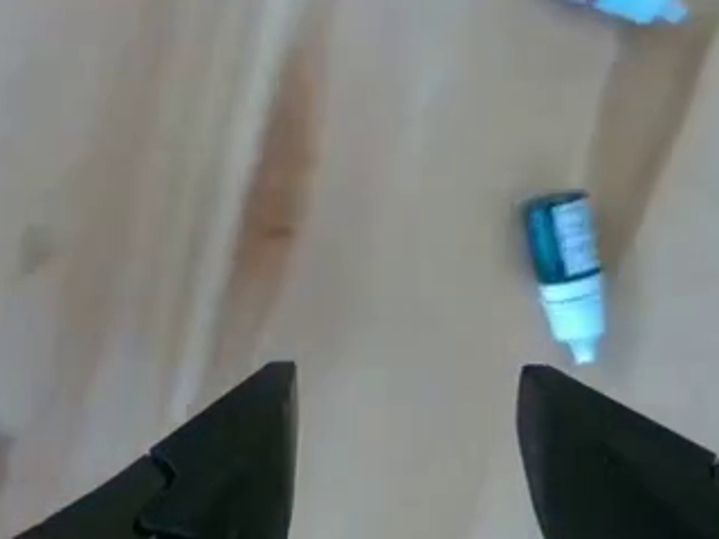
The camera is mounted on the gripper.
Subtracting the depth of the spot at column 257, row 499 from that of the spot at column 628, row 149 gives 15 cm.
Looking through the camera, the teal-labelled bottle seen at column 562, row 268 is about 21 cm away.
Of the spot at column 7, row 28 and the spot at column 255, row 443, the one sitting further away is the spot at column 7, row 28.
